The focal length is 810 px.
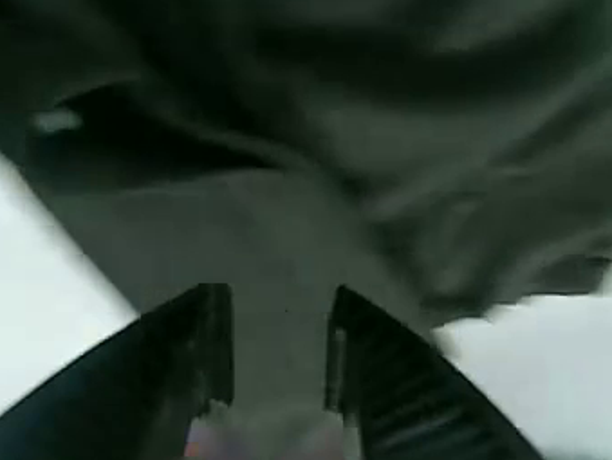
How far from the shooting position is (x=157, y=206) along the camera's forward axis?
177mm

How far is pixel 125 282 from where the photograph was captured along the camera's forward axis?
0.189m

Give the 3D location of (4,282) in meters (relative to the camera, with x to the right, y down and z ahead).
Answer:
(-0.074, 0.013, 0.197)

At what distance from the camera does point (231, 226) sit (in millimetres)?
180

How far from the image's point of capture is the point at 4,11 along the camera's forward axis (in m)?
0.161

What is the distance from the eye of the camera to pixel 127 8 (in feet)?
0.535

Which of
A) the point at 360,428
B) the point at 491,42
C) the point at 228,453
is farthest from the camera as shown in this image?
the point at 228,453

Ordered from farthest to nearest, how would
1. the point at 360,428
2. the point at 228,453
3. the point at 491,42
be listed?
1. the point at 228,453
2. the point at 491,42
3. the point at 360,428

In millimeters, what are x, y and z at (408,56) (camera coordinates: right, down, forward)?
(21, -35, 164)

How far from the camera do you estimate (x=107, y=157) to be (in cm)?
17.4

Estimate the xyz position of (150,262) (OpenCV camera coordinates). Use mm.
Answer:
(-35, 7, 185)

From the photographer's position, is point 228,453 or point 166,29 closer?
point 166,29

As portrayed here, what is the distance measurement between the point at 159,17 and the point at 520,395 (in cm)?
13.0

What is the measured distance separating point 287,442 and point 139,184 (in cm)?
8.1

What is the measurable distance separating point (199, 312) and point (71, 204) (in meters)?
0.065

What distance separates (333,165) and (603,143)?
0.177 feet

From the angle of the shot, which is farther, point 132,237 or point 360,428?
point 132,237

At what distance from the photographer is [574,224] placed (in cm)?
17.0

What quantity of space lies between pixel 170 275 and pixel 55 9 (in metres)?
0.064

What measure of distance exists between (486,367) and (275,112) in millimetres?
87

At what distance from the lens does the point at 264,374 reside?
20.1 centimetres

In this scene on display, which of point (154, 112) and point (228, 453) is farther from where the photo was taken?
point (228, 453)

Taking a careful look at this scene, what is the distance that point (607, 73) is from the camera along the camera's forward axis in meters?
0.156
